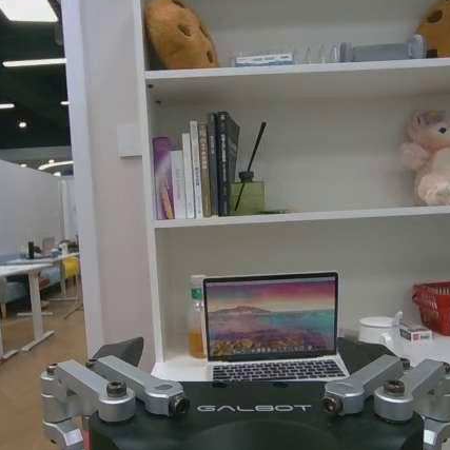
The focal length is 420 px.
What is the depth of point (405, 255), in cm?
124.1
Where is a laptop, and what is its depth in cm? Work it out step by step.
Pixel: (271, 326)
Edge pixels: (204, 331), (336, 325)
Apparent size = √((336 - 204)² + (331 - 325)²) = 132 px
Real size ≈ 29.9 cm
Depth = focal length · real size / apparent size = 420 · 29.9 / 132 = 95.1 cm
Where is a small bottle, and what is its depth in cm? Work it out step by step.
Pixel: (195, 312)
Edge pixels: (195, 275), (196, 357)
Apparent size = √((196 - 195)² + (357 - 275)²) = 82 px
Real size ≈ 20.5 cm
Depth = focal length · real size / apparent size = 420 · 20.5 / 82 = 105.0 cm
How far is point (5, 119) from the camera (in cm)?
617.5
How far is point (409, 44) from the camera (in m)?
0.998
